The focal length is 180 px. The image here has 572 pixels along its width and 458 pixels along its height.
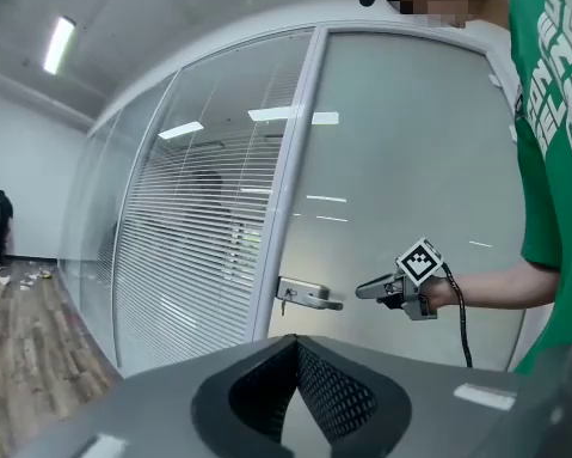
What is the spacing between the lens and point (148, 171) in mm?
909

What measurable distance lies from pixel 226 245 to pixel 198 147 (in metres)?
0.498

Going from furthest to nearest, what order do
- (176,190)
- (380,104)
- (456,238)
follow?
(176,190) → (380,104) → (456,238)

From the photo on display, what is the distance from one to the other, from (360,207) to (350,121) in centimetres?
31.8

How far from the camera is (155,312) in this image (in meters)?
0.718

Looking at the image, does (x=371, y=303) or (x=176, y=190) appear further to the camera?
(x=176, y=190)

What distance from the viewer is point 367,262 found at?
1.573 ft

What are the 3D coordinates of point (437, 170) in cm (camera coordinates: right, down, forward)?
(45.4, -19.0, 44.0)

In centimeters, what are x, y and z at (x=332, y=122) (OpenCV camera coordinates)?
(16.1, -38.4, 59.7)

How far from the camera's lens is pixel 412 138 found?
48.3 cm

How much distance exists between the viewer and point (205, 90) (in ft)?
2.848

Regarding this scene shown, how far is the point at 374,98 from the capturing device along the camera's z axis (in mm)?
550

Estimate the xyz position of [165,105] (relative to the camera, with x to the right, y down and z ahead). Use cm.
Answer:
(-82.5, -85.7, 101.4)

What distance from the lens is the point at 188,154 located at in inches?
31.21

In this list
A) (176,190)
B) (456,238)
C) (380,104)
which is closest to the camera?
(456,238)

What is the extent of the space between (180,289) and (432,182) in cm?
98.5

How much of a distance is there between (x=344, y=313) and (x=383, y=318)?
0.113 meters

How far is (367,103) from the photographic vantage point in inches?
21.95

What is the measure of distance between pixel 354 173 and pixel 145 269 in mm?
1029

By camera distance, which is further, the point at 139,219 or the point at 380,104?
the point at 139,219

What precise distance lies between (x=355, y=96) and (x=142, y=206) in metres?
1.139

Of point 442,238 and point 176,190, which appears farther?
point 176,190

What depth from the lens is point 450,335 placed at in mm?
336
